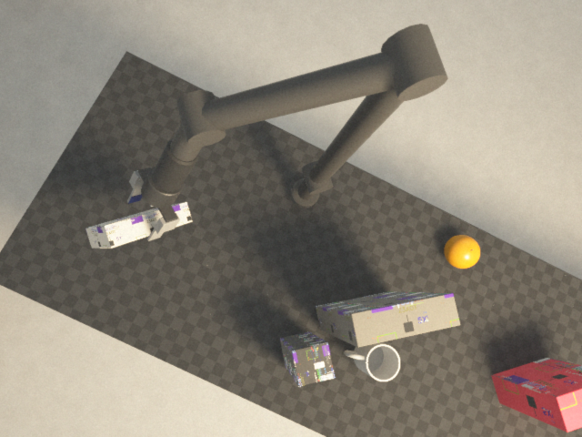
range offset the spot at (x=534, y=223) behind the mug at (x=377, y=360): 3.9 feet
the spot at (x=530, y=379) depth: 3.1 feet
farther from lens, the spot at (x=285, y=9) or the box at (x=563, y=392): The spot at (x=285, y=9)
